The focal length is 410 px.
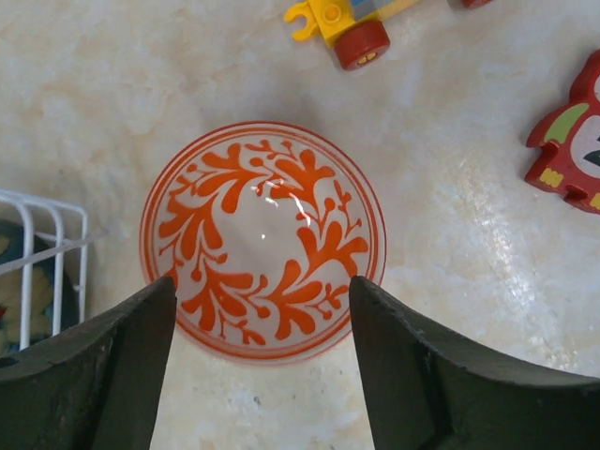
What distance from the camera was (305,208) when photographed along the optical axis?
8.83 inches

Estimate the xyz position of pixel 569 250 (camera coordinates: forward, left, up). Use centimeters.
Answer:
(22.1, -14.1, -1.4)

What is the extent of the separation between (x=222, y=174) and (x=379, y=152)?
8.9 centimetres

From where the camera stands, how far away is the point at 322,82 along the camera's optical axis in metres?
0.232

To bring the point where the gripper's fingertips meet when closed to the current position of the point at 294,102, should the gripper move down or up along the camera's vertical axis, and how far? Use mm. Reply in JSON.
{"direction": "up", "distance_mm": 93}

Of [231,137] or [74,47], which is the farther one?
[74,47]

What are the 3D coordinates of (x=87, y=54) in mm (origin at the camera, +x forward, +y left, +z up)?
(256, 140, 112)

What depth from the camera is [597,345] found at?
22.5 cm

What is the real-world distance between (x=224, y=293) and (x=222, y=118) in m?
0.106

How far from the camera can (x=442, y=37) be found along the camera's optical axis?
8.60 inches

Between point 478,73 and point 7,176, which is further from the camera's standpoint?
point 7,176

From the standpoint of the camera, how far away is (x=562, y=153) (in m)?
0.199

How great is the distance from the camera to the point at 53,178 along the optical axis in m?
0.273

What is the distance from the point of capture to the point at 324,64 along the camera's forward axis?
23.1 centimetres

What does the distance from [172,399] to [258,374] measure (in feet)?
0.227

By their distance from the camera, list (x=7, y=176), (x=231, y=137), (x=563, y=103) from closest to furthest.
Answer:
1. (x=231, y=137)
2. (x=563, y=103)
3. (x=7, y=176)

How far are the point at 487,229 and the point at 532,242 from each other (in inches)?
0.93

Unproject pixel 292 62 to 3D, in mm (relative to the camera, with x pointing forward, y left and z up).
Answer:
(234, 5, 94)

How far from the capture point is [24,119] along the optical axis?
0.271m

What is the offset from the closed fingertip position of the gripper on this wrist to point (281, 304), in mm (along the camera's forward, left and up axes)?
(69, -4, -21)

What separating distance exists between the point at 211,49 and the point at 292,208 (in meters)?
0.110

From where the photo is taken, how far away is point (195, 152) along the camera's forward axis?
0.627 ft

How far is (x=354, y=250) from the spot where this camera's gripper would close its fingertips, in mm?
62

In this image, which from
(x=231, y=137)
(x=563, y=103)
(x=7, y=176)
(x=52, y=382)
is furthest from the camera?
(x=7, y=176)

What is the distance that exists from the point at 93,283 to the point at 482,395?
11.00 inches

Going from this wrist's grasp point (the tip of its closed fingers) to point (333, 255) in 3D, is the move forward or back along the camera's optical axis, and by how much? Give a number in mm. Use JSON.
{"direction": "forward", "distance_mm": 61}

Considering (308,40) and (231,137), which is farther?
(308,40)
